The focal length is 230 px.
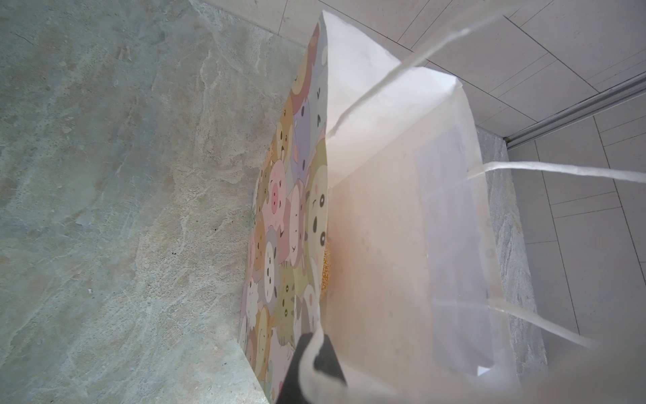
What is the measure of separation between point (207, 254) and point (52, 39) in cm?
32.6

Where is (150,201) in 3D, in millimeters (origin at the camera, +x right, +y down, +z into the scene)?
(-216, -11, 296)

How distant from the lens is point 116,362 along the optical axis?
25.1 centimetres

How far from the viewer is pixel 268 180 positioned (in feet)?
0.716

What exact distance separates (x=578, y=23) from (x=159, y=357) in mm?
884

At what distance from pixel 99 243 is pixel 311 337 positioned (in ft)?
1.018

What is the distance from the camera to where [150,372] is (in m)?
0.261

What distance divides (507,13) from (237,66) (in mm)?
530

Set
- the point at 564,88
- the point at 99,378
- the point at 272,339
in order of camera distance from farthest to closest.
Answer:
the point at 564,88, the point at 99,378, the point at 272,339

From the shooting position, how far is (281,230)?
0.159 metres

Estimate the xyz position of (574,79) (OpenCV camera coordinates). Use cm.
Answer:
(63.3, -29.9, 55.1)

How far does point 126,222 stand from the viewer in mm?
281

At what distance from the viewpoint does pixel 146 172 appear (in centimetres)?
30.2

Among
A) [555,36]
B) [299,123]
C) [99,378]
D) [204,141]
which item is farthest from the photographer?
[555,36]

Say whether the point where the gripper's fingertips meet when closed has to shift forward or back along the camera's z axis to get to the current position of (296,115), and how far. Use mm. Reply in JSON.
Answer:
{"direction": "forward", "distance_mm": 44}

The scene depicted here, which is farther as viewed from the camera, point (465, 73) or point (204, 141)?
point (465, 73)

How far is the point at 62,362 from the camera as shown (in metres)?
0.234

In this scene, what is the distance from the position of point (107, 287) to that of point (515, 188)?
102.2 centimetres

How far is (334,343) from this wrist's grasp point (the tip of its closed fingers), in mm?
242

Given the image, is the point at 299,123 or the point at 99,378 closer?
the point at 299,123

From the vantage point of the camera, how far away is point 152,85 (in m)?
0.328

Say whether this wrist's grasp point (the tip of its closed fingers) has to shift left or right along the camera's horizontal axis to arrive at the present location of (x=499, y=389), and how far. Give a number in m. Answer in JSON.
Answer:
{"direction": "right", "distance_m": 0.139}

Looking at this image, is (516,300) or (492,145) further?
(492,145)

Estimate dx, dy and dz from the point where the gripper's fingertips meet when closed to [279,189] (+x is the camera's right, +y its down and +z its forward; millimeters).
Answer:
(-27, -66, 80)

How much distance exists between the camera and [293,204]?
0.444ft

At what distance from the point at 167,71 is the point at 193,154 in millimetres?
129

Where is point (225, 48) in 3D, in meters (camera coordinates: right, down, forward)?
(-0.155, -0.263, 0.390)
